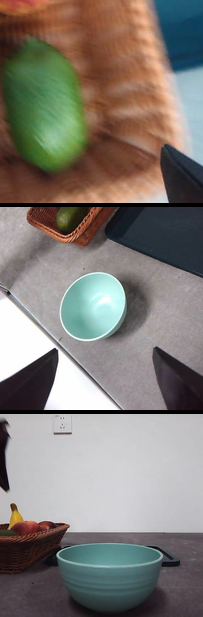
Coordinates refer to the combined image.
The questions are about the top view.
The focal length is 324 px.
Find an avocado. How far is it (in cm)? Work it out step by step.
Position in the image: (44, 105)
Endpoints: (33, 38), (54, 171)
Size in pixels = √((54 - 33)² + (171 - 38)²) = 135 px
Actual size ≈ 8.9 cm
Distance from the camera = focal length · actual size / size in pixels = 324 · 8.9 / 135 = 21.4 cm
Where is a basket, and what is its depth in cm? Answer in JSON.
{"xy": [122, 85], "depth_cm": 23.9}
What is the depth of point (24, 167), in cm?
22.8
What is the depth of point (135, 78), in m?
0.23
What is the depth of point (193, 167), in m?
0.10
